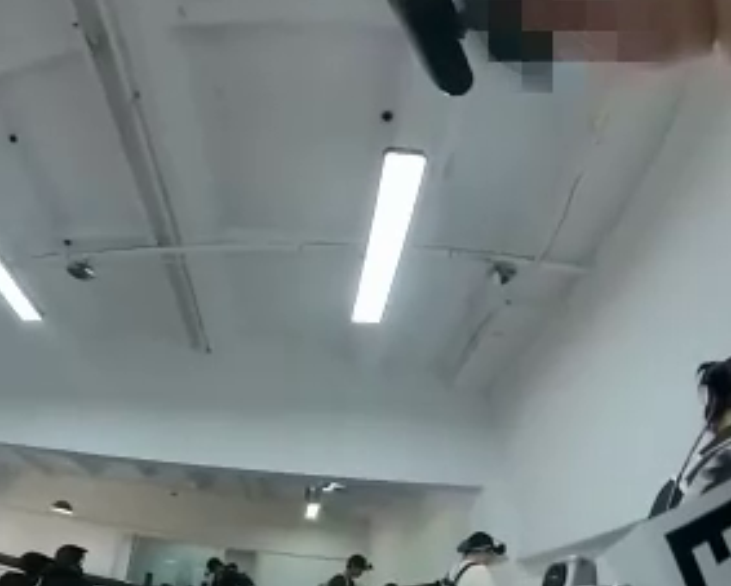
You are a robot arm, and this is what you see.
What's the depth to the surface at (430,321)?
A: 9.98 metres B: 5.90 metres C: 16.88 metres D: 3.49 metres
D
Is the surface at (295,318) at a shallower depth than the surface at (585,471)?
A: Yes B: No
B
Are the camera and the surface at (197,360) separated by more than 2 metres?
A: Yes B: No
A
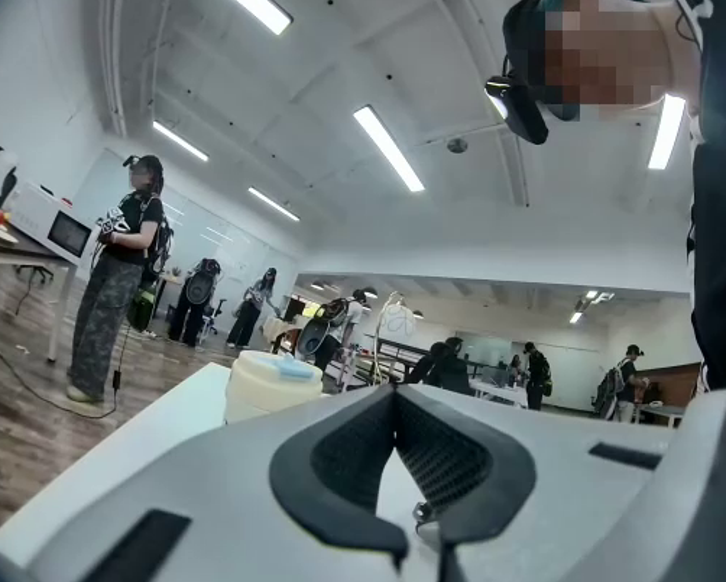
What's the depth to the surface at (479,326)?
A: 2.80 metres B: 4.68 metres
B
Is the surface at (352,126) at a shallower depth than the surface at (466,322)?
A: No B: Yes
B
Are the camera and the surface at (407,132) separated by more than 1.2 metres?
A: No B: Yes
B
